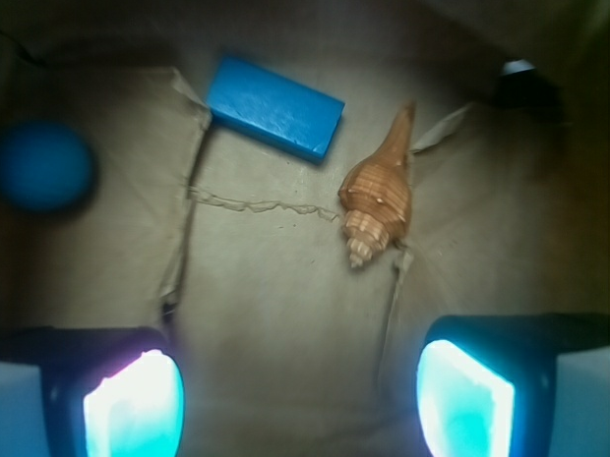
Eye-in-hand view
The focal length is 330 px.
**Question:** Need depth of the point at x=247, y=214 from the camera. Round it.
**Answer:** 16 centimeters

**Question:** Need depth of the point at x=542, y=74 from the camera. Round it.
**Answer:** 12 centimeters

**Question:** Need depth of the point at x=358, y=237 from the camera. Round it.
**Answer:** 14 centimeters

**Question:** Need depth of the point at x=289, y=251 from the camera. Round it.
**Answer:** 16 centimeters

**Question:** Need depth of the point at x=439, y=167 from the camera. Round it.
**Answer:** 17 centimeters

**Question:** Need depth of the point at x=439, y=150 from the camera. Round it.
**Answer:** 16 centimeters

